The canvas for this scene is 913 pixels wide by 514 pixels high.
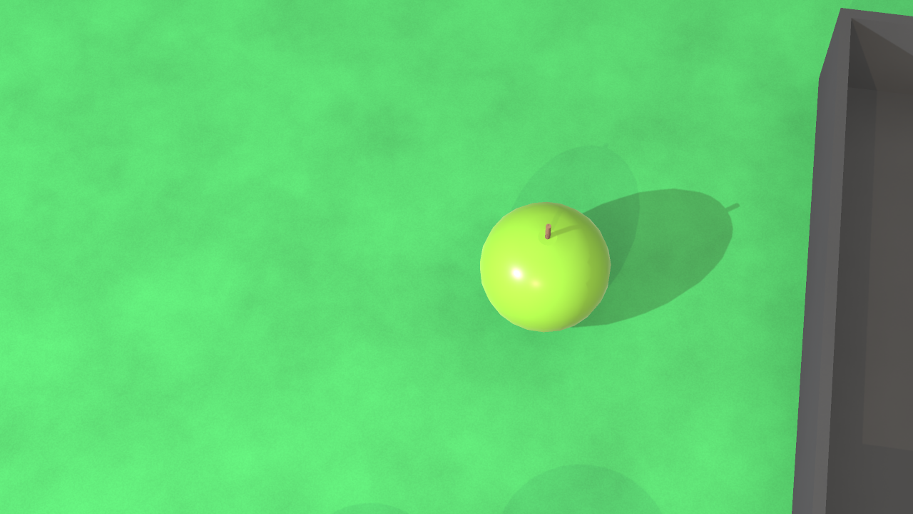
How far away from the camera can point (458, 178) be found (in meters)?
0.883

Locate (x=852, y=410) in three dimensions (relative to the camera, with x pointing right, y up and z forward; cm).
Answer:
(18.7, -7.2, 81.5)

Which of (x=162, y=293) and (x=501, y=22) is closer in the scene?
(x=162, y=293)

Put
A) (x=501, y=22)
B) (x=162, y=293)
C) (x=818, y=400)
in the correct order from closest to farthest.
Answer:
(x=818, y=400) → (x=162, y=293) → (x=501, y=22)

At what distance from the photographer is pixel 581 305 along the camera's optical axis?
2.640ft

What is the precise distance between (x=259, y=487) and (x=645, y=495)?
179 mm

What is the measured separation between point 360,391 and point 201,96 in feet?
0.631

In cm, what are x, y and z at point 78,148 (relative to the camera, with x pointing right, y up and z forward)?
(-19.6, 5.6, 89.2)

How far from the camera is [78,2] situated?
0.938 m

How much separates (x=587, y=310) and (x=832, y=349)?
0.116m

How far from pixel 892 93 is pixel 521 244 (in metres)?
0.237

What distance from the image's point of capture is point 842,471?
0.800 meters

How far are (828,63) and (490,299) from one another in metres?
0.218

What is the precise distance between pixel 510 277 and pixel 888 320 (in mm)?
190

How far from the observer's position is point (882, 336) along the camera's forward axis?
0.834 metres

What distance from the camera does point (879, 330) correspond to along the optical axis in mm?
836

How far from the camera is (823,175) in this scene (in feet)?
2.754

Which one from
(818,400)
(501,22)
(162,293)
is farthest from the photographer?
(501,22)

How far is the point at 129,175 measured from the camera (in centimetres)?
88.4

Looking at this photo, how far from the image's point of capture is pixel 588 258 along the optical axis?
0.801m

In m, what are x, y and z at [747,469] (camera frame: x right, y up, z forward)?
(0.136, -0.099, 0.804)

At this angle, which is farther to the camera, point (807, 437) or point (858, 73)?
point (858, 73)
